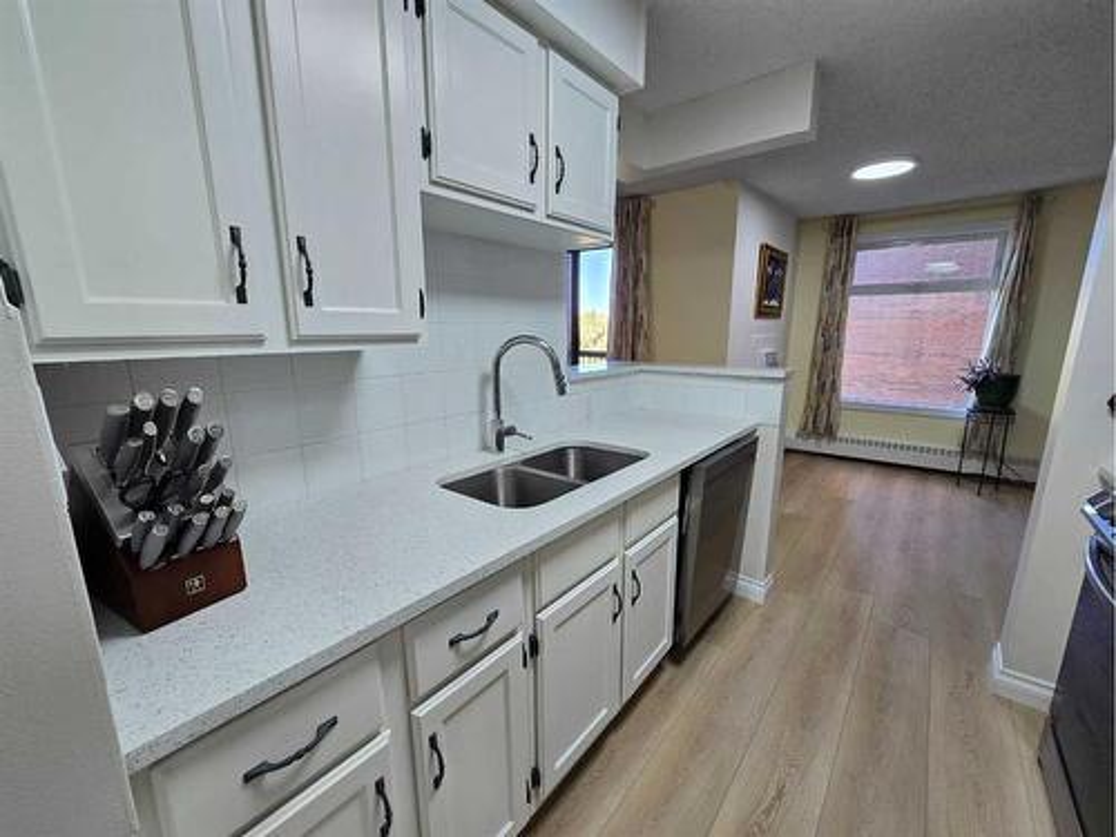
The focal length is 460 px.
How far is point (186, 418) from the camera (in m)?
0.712
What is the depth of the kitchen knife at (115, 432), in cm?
66.7
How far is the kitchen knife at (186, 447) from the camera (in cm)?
71.8
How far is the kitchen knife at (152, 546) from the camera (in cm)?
67.0
